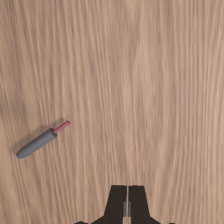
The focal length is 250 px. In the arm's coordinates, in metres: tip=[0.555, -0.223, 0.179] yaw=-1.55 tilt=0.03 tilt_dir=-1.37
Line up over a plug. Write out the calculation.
Plug: at (40, 141)
Spot straight below the gripper: (126, 136)
Error right in the image: about -0.079 m
Error up in the image: about -0.001 m
Image right, in the arm's axes = (cos(yaw), sin(yaw)) = (cos(-1.55), sin(-1.55)) = (0.021, -1.000)
Image up, in the arm's axes = (-sin(yaw), cos(yaw)) = (1.000, 0.021)
Move = error right * image right + error up * image up = -0.079 * (0.021, -1.000) + (-0.001) * (1.000, 0.021) = (-0.003, 0.079) m
New position = tip + move = (0.555, -0.223) + (-0.003, 0.079) = (0.552, -0.144) m
Distance to move = sqrt((-0.003)^2 + 0.079^2) = 0.079 m
Lined up already (within 0.02 m)? 0.079 >= 0.02, so no
